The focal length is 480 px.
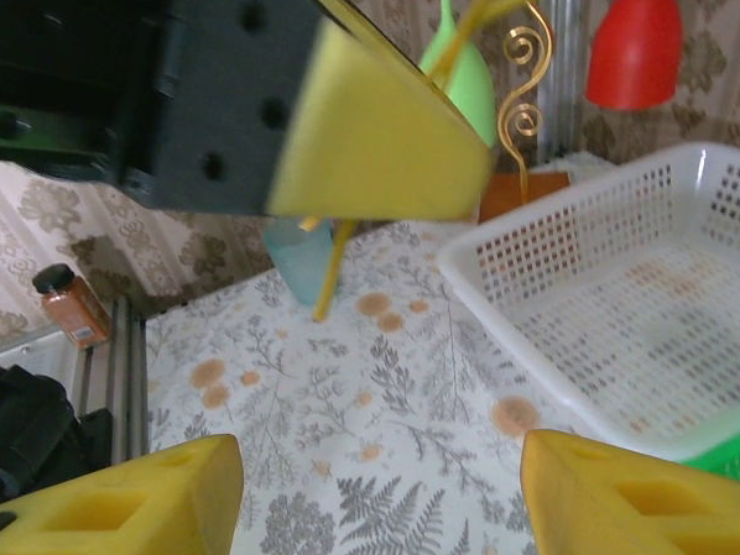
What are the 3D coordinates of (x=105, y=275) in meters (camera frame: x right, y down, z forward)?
(-0.365, -0.003, 0.668)

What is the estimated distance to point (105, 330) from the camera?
621 millimetres

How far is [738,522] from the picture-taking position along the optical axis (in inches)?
2.36

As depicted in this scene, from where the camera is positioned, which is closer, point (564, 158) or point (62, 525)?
point (62, 525)

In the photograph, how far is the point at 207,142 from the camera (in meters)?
0.09

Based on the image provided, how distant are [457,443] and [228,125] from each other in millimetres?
379

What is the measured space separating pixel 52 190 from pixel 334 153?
0.64m

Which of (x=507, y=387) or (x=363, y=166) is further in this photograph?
(x=507, y=387)

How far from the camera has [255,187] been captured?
9.0 centimetres

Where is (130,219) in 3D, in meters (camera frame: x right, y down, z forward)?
(-0.318, -0.077, 0.640)

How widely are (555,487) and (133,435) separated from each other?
510mm

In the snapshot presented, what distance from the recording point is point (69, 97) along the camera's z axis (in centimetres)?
10.5

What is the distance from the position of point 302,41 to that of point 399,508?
14.71 inches

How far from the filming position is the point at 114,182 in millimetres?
115

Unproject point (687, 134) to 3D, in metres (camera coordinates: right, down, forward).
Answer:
(0.404, -0.183, 0.602)

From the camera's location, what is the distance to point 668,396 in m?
0.40

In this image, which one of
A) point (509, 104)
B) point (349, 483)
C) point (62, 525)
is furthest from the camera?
point (509, 104)

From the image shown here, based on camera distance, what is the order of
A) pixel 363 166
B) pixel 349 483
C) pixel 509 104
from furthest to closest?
pixel 509 104, pixel 349 483, pixel 363 166

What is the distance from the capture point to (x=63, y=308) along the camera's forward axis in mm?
581

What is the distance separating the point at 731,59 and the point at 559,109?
27.1 centimetres

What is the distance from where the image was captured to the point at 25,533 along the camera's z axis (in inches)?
2.44

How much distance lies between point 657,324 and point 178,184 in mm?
488

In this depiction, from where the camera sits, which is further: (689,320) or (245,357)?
(245,357)
